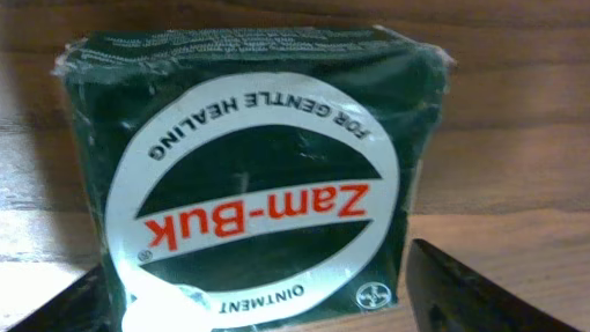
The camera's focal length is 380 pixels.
To aim at the packet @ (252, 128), where should the TCP go, across and up or down, in mm?
Answer: The offset is 0 millimetres right and 46 millimetres up.
